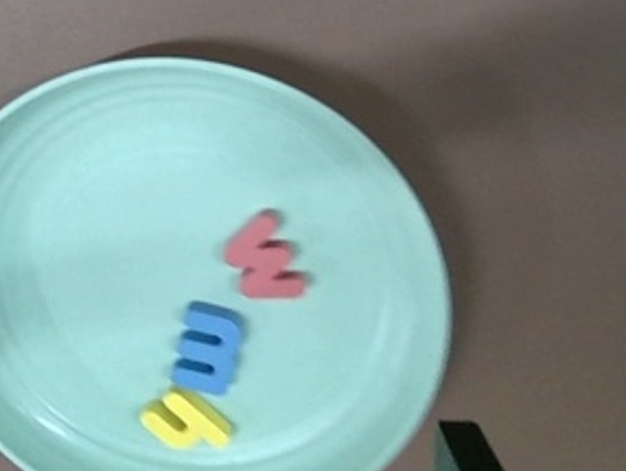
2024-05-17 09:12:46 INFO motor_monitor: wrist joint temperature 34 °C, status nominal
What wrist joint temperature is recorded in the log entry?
34 °C
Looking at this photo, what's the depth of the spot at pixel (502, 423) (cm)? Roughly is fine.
36 cm
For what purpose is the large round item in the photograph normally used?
Serving or holding food
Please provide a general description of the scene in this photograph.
A round, pale turquoise plate rests on a plain brownish surface and extends beyond the edge of the frame. Three letter-shaped pieces, one red, one blue and one yellow, lie on it. A dark object, probably part of the gripper, is visible at the bottom edge.
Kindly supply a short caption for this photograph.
Colourful letter shapes on a plate
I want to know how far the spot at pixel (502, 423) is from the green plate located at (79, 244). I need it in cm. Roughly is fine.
19 cm
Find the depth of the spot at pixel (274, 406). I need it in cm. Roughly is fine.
36 cm
